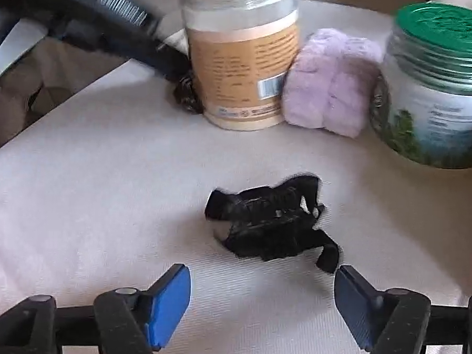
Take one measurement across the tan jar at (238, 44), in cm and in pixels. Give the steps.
Physical size ~ 7.0 cm
Edge pixels: (189, 52), (299, 36)
Size in the image = sqrt((299 - 189)**2 + (52 - 36)**2) = 111 px
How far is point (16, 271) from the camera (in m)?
0.197
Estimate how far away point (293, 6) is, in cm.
22.5
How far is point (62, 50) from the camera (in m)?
0.794
